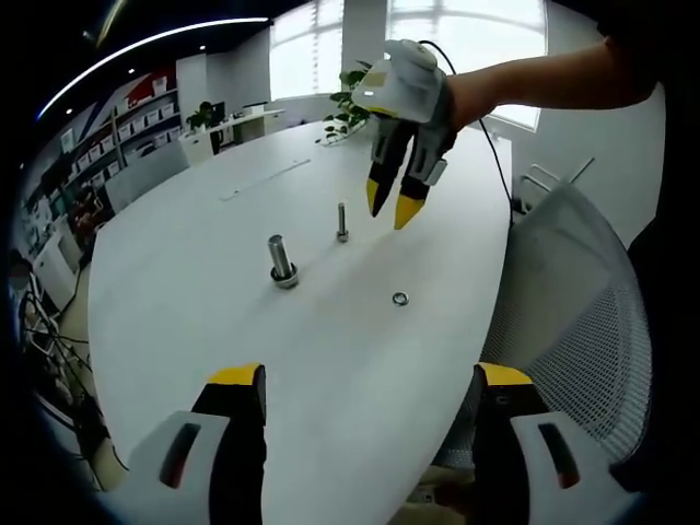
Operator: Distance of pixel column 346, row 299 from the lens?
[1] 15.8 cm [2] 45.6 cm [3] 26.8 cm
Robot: [3]
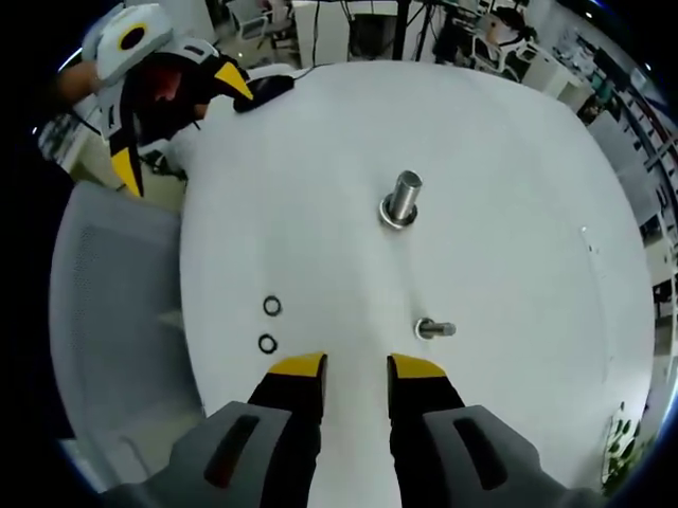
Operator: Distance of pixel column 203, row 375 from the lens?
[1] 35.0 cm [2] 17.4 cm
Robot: [2]
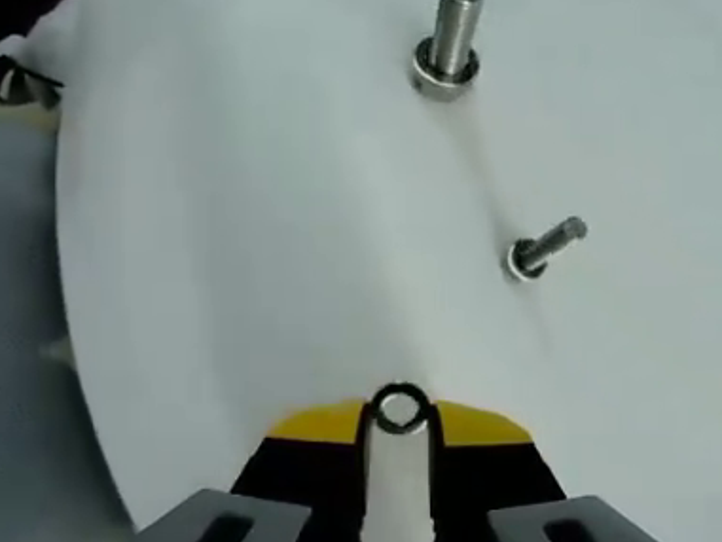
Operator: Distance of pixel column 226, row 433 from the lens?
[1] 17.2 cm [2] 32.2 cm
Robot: [1]
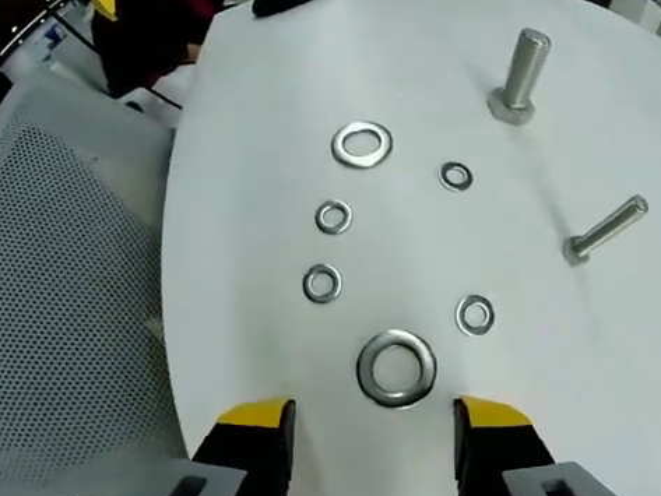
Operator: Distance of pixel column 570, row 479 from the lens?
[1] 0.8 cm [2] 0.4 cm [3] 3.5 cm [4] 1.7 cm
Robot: [3]
